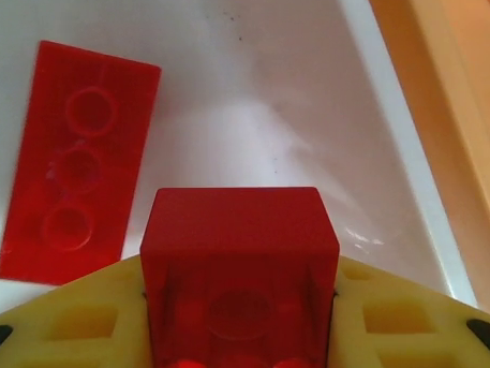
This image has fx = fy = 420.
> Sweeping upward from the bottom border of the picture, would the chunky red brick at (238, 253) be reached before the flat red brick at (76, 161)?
Yes
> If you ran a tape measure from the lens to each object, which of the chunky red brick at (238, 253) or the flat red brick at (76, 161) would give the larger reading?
The flat red brick
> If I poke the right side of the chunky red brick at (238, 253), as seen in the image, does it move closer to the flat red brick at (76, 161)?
Yes
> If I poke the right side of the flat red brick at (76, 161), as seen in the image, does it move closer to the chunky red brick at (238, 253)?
No
